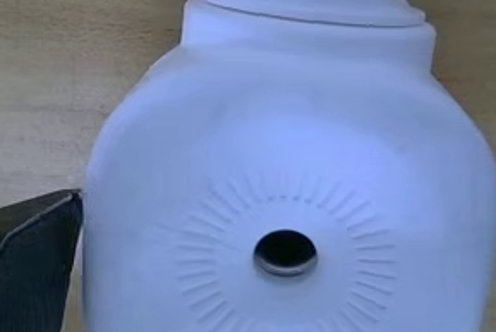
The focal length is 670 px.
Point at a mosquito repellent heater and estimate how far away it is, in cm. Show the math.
Pixel: (296, 284)
Edge pixels: (128, 97), (486, 139)
Apparent span = √((486 - 128)² + (139 - 97)²) = 360 px
True span ≈ 4.8 cm
Depth = focal length · true span / apparent span = 670 · 4.8 / 360 = 8.9 cm
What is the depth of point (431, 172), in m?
0.084
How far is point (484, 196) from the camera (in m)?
0.088
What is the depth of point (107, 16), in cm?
11.5
